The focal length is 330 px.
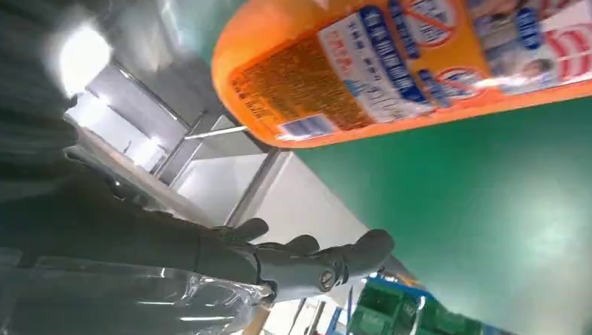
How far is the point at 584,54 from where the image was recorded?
0.08m

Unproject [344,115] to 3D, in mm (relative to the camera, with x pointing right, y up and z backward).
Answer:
(21, 22, -140)

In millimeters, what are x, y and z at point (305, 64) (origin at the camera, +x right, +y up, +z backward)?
(4, 40, -129)

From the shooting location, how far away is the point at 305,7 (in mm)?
113

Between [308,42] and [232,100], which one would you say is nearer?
[308,42]

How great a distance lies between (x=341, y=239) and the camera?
1.38 metres

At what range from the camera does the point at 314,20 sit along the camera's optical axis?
0.372 ft

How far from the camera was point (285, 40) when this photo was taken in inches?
4.95

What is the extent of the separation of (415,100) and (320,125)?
48 mm

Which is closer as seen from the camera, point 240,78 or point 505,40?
point 505,40

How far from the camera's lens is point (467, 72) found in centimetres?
9.9

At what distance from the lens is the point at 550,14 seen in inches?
3.06

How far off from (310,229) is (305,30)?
3.908 ft

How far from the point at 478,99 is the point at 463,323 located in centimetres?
268.4

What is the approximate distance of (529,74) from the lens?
92mm

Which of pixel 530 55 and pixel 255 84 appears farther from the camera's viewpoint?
pixel 255 84

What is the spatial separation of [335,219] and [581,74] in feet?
4.28
